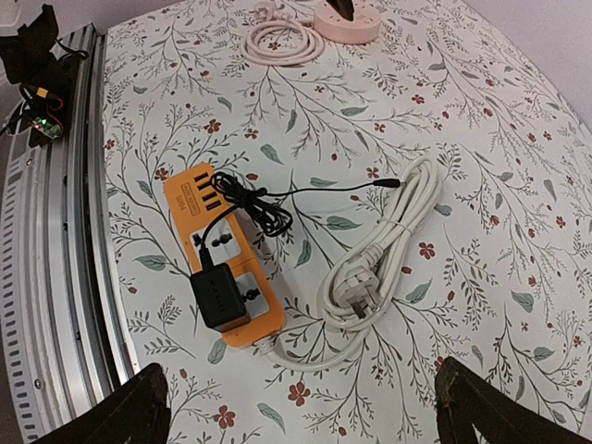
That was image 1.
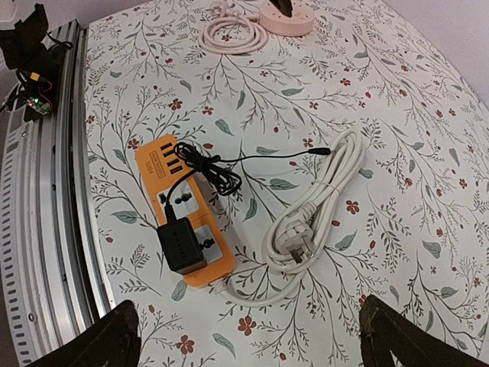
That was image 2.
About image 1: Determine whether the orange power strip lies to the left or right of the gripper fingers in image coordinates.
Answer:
left
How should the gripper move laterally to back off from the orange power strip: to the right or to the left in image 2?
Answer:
right
